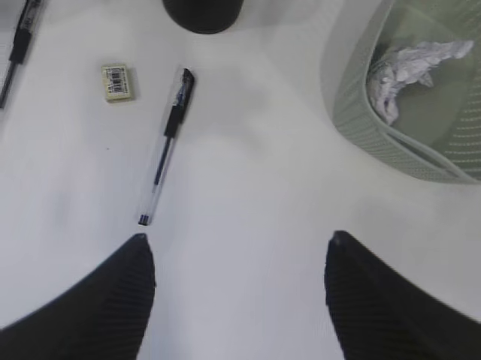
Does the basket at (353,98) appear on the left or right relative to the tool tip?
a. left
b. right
b.
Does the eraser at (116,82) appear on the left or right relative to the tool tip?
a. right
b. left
b.
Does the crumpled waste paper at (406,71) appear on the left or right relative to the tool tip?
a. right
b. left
a.
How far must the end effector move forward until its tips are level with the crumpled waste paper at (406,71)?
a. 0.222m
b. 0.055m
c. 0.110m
a.
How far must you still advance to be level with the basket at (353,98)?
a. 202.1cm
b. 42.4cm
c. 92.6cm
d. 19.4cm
d.
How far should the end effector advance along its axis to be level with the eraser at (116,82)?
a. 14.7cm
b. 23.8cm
b.
